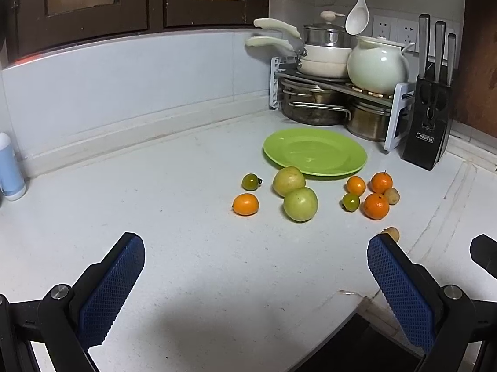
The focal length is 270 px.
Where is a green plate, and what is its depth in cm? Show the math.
Position in the image: (319, 152)
Opposite edges: (264, 142), (366, 161)
Apparent size = √((366 − 264)² + (161 − 142)²) = 104 px
Actual size ≈ 22.2 cm
Depth = focal length × actual size / apparent size = 270 × 22.2 / 104 = 57.6 cm
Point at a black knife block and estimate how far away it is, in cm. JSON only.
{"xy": [426, 142], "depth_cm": 52.3}
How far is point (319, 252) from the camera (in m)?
0.335
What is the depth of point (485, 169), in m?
0.539
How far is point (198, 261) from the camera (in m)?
0.319
